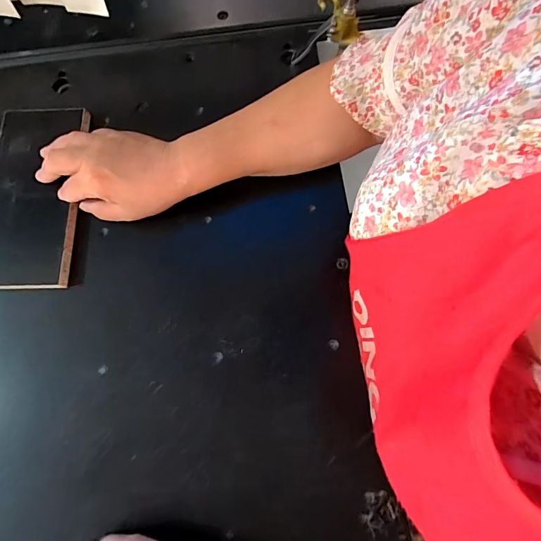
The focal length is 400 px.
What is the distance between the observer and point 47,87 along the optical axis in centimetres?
44.3

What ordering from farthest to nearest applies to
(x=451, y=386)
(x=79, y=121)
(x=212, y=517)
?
(x=79, y=121)
(x=212, y=517)
(x=451, y=386)

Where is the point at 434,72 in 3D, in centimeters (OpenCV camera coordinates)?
(10.7, -13.2, 25.6)

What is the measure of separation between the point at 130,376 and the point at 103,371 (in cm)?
2.5

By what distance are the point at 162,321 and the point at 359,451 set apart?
0.199 metres

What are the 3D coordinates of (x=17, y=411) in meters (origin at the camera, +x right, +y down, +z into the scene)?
(-0.230, 0.124, 0.375)

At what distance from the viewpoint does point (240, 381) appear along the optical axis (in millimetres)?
371

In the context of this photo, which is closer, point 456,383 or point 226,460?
point 456,383

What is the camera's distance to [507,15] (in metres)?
0.203

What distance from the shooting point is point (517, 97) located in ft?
0.589

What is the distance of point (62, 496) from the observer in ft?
1.170

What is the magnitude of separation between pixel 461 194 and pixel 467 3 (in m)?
0.121

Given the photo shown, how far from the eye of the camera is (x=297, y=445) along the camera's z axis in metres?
0.365

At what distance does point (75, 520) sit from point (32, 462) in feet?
0.202

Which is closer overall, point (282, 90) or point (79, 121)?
point (282, 90)

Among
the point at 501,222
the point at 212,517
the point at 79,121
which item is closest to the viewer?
the point at 501,222

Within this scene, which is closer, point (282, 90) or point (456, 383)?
point (456, 383)

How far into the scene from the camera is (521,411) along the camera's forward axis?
0.655 ft

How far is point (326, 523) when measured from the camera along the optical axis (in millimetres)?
356

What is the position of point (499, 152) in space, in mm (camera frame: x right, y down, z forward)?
(102, -54, 181)

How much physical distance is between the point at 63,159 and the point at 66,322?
15.2 cm

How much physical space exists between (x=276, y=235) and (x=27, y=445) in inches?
11.44

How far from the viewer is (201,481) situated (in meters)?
0.359
